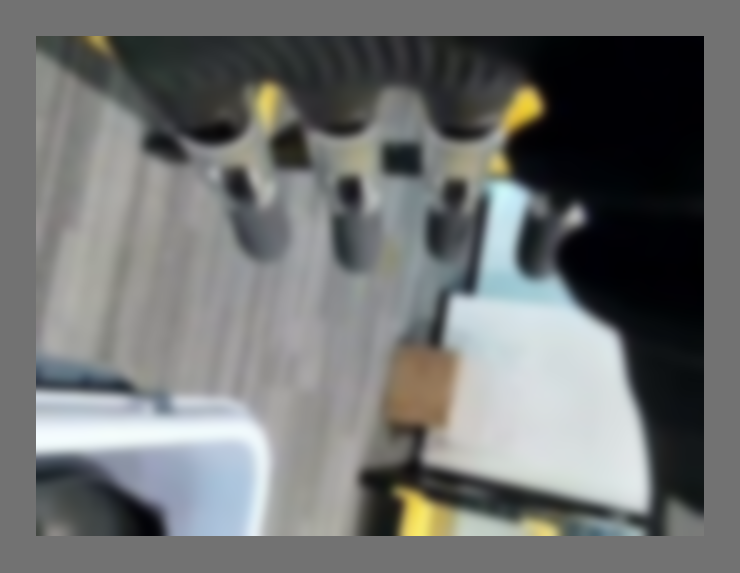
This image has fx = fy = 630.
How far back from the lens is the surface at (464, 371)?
183.0 centimeters
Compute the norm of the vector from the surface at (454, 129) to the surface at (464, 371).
172.9 centimeters
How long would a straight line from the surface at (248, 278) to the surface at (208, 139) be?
93.4 centimeters
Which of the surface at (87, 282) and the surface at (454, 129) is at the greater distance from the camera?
the surface at (87, 282)
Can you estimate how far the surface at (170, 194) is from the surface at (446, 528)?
113.9 centimeters
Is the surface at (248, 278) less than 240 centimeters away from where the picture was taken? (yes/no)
yes
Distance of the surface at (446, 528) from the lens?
159.7 centimeters
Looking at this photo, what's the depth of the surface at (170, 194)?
90.0 centimeters
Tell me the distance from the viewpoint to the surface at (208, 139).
13.9 centimeters
